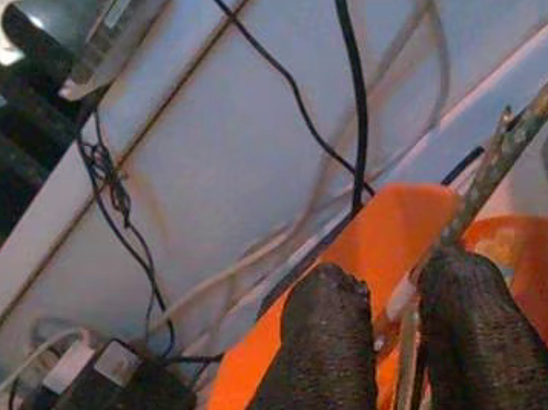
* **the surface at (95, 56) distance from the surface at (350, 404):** 40.2 cm.
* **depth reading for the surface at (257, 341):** 37.6 cm.
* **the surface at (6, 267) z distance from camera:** 61.4 cm.
